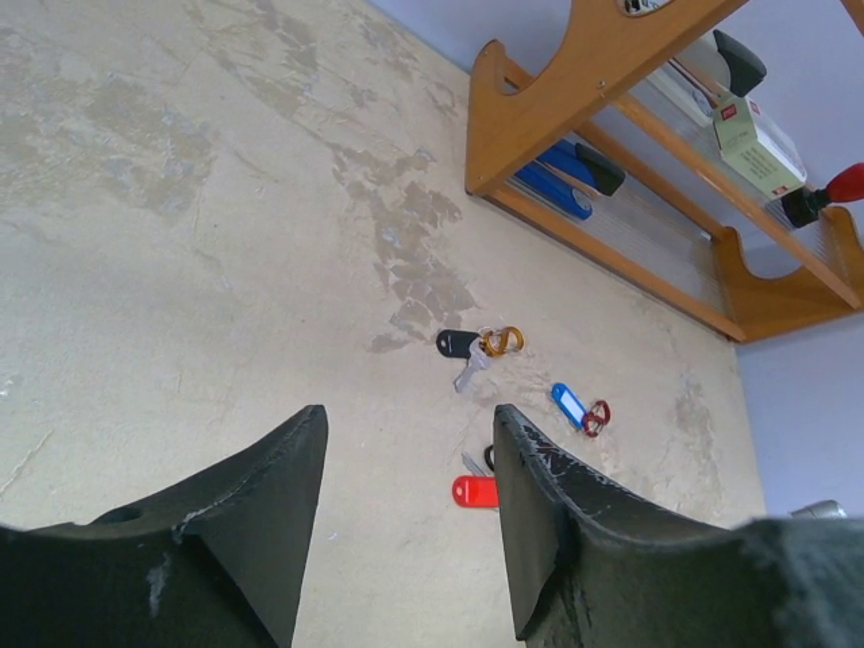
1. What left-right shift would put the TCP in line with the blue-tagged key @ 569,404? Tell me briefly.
Best guess: 12.8 cm to the right.
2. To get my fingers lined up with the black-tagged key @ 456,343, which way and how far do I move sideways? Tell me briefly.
It's 2.4 cm to the right.
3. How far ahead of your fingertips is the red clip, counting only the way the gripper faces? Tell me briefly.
18.8 cm or so.
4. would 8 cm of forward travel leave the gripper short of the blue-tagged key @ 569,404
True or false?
True.
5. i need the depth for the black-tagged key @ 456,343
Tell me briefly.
Roughly 41.8 cm from the viewpoint.
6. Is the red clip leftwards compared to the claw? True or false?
False.
